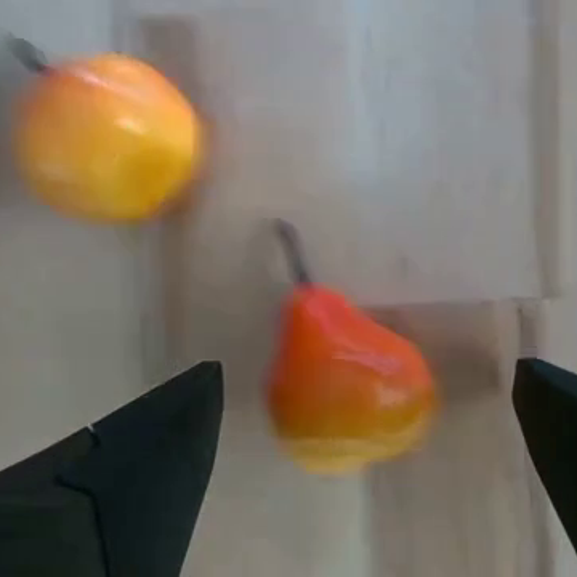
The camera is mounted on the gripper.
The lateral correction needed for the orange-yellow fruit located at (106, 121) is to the left.
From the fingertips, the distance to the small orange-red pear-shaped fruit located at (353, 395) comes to 2.2 centimetres.
